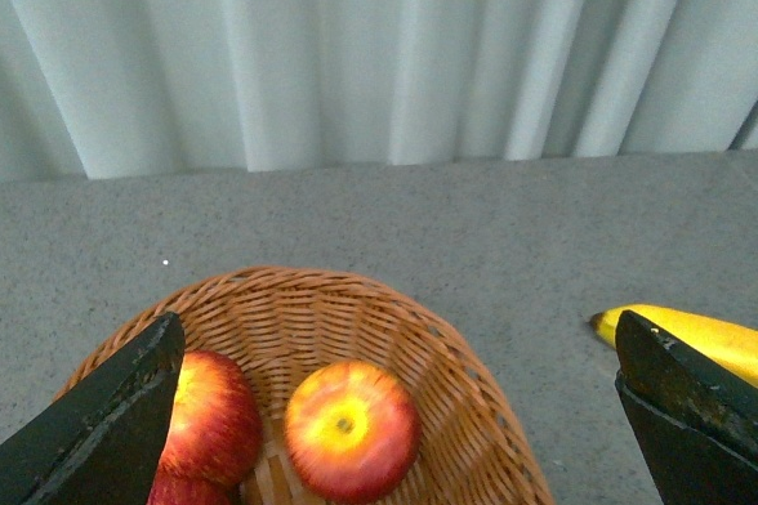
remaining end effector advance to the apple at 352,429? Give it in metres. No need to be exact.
0.08m.
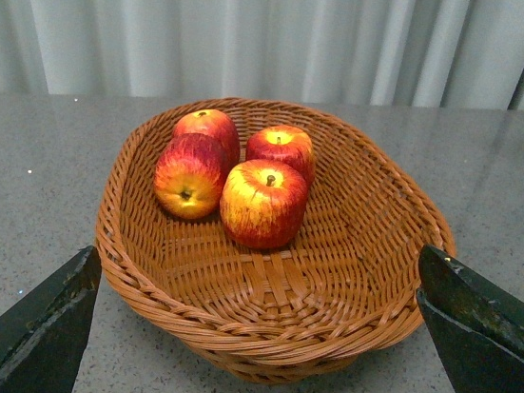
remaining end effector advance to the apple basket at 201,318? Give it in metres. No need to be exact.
0.04m.
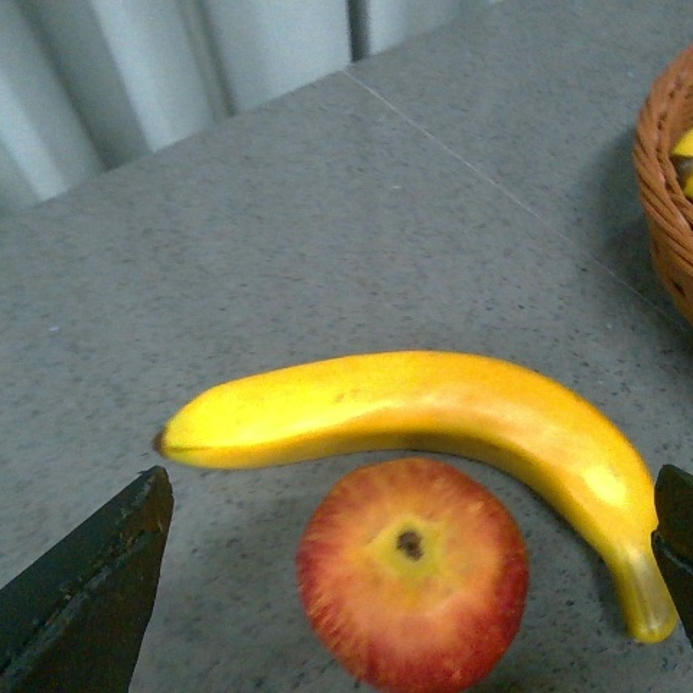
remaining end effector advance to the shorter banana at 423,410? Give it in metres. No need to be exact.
0.09m.
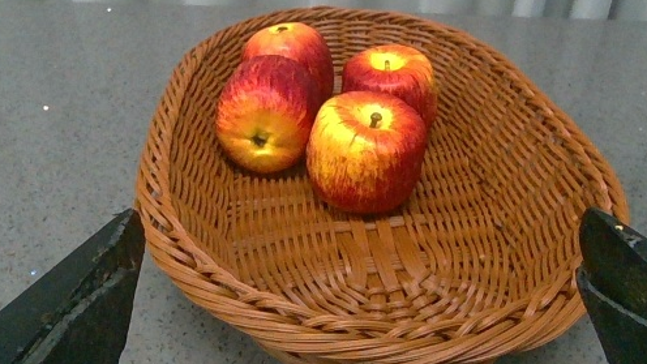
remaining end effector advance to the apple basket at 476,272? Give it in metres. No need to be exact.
0.11m.
